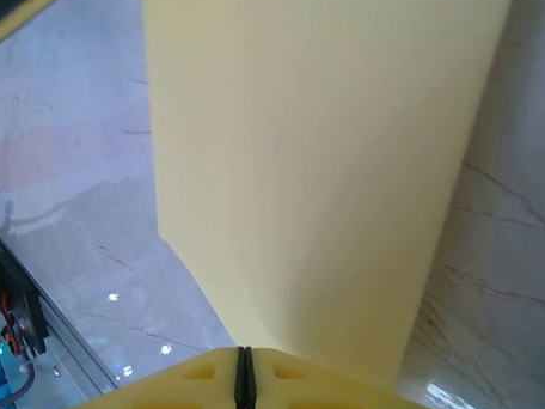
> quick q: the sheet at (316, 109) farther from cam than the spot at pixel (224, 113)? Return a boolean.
False
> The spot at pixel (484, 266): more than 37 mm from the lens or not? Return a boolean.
True
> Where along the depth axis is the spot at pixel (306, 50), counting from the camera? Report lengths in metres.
0.09 m
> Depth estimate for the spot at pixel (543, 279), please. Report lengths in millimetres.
71 mm
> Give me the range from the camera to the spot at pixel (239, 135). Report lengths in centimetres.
11 cm
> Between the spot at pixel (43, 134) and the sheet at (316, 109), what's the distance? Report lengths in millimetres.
180 mm
